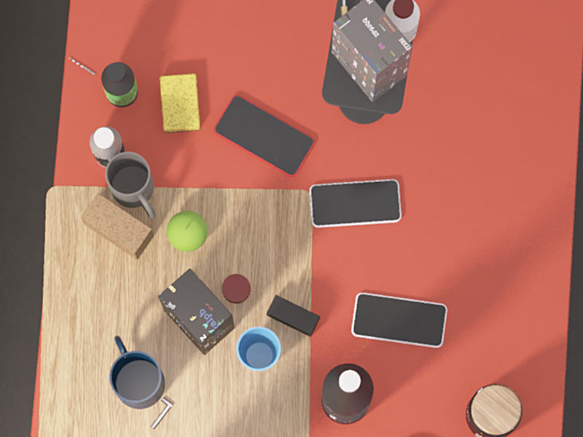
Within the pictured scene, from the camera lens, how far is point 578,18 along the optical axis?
155.58 inches

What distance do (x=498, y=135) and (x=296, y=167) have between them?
325 mm

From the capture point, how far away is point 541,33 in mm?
3948

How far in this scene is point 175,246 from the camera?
3854mm

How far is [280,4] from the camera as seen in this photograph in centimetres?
395.7

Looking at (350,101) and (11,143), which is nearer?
(350,101)

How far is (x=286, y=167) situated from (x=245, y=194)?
76mm

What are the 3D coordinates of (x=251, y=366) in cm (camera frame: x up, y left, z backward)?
(-22.9, 6.2, -381.6)

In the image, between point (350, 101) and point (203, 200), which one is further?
point (203, 200)

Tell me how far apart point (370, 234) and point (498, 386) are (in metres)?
0.33

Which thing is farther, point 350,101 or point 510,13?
point 510,13

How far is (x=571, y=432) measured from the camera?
455.9 cm

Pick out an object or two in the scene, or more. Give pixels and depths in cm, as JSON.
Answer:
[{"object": "box", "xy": [117, 226], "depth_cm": 382.6}, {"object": "phone", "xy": [355, 203], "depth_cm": 389.3}]

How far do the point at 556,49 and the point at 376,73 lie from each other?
599mm

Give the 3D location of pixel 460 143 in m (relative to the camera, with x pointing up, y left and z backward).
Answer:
(0.118, -0.267, -3.918)

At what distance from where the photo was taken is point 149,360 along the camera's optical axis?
3830 millimetres

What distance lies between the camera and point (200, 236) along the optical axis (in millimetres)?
3843

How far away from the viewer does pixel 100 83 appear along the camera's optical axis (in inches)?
154.95
